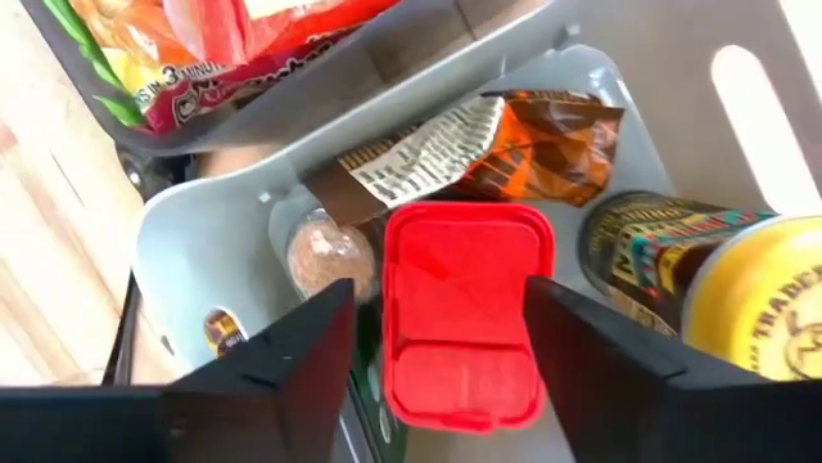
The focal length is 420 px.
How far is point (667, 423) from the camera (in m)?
0.06
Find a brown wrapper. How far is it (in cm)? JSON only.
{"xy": [514, 143], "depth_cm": 15.3}
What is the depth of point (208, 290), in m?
0.15
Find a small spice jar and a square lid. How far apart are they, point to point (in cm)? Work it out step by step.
Small spice jar: at (321, 257), depth ≈ 14.3 cm
Square lid: at (514, 296), depth ≈ 11.4 cm
Difference in the image plane ≈ 5.9 cm
Depth difference = 14.3 − 11.4 = 2.9 cm
Straight-line distance = √(difference in the image plane² + depth difference²) = √(5.9² + 2.9²) = 6.6 cm
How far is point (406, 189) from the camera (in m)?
0.14
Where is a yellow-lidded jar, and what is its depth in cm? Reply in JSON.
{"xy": [719, 283], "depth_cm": 8.8}
